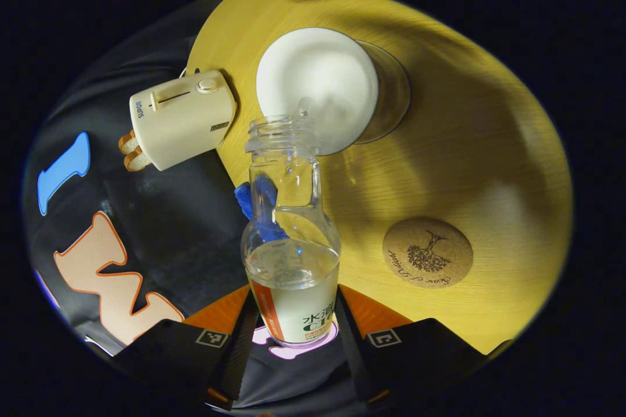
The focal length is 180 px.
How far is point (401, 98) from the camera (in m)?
0.082
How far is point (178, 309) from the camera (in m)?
0.329
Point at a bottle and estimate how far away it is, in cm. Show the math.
Location: (290, 244)
Opposite edges: (242, 236), (335, 227)
Apparent size = sqrt((335 - 242)^2 + (236 - 227)^2) = 93 px
Physical size ≈ 5.0 cm
Depth = focal length * physical size / apparent size = 180 * 5.0 / 93 = 9.7 cm
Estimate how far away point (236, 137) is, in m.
0.293
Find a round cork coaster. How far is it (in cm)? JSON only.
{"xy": [427, 248], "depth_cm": 12.3}
